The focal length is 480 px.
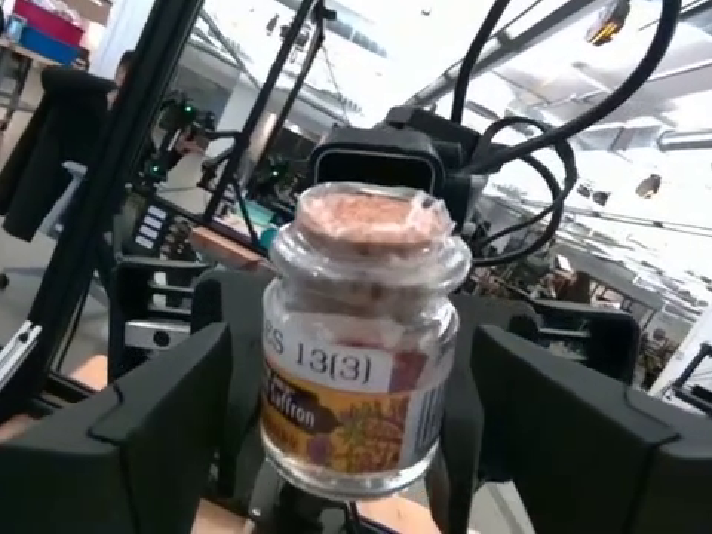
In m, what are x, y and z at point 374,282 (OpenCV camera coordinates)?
(0.003, 0.003, 0.079)

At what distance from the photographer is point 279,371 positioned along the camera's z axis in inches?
3.53

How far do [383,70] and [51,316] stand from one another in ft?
13.95

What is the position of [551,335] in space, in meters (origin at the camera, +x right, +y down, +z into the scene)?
(0.070, 0.025, 0.182)

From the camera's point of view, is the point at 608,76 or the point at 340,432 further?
the point at 608,76

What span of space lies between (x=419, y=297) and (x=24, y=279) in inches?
115.45

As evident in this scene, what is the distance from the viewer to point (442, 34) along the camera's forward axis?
4042mm

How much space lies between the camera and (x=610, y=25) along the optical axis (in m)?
3.09

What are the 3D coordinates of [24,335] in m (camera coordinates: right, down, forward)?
(-0.365, 0.076, 0.498)

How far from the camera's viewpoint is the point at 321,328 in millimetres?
83

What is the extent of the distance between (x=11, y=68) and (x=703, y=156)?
20.011 feet

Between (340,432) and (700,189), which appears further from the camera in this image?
(700,189)

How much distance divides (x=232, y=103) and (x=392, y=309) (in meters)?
4.51

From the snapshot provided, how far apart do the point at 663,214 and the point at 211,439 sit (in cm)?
536.7

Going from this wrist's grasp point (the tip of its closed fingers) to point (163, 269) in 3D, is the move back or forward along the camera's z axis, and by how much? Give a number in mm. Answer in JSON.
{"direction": "forward", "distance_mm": 64}

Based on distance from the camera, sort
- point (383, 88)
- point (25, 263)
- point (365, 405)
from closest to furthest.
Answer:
point (365, 405) → point (25, 263) → point (383, 88)

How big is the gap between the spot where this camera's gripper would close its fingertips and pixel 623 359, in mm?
112

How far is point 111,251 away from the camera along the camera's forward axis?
1.673ft

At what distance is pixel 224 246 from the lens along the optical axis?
1.75 metres

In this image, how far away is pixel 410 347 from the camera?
3.36 inches

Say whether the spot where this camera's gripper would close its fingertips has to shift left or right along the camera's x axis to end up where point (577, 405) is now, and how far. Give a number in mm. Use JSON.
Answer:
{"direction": "right", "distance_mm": 32}

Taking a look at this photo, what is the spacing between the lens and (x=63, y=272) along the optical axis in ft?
1.63

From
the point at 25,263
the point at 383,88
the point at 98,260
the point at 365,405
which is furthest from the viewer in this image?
the point at 383,88

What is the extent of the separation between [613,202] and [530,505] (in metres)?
5.38

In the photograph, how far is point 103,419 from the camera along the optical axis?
2.40 inches

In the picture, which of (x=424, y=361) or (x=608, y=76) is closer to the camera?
(x=424, y=361)

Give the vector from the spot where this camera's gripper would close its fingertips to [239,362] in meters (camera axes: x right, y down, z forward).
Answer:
(-0.031, 0.007, 0.013)
